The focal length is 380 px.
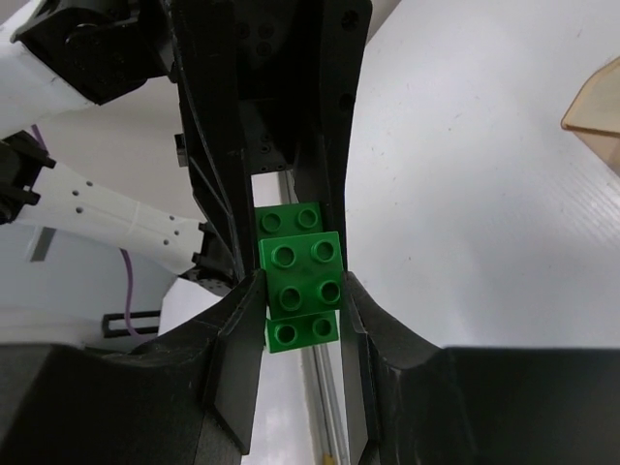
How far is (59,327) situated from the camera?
239.9 cm

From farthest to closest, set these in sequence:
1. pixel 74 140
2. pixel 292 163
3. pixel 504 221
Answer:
1. pixel 74 140
2. pixel 504 221
3. pixel 292 163

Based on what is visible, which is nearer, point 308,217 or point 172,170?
point 308,217

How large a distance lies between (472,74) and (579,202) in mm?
202

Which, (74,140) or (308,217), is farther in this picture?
(74,140)

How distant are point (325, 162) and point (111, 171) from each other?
700 millimetres

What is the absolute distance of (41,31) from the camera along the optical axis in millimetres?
213

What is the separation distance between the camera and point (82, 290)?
2374mm

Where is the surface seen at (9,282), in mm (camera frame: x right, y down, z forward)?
(-1802, 307, 2189)

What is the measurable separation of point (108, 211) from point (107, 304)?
2.383 m

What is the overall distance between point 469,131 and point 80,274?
258.2 centimetres

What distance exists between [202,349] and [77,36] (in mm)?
219

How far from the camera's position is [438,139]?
42.2 centimetres

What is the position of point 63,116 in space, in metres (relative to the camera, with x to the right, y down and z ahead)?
(-0.429, -0.190, 0.632)

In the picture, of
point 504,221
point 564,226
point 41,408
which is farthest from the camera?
point 504,221

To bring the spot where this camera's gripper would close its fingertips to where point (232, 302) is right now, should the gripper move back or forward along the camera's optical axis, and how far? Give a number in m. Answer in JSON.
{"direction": "back", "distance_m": 0.043}

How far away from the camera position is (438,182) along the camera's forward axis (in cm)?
40.2

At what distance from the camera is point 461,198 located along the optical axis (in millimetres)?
371

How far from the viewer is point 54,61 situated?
8.97 inches

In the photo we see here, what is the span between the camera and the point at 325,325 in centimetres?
15.6

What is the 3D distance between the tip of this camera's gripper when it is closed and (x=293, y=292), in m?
0.007

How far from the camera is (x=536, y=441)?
29 mm

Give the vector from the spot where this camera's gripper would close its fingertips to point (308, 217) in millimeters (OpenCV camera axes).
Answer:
(1, -25, 26)

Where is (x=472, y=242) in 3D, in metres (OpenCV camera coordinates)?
(0.140, 0.012, 0.345)

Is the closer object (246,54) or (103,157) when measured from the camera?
(246,54)

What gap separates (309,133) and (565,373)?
0.526 feet

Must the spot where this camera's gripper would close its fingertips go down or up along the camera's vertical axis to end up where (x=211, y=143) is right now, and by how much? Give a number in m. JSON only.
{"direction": "up", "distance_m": 0.053}
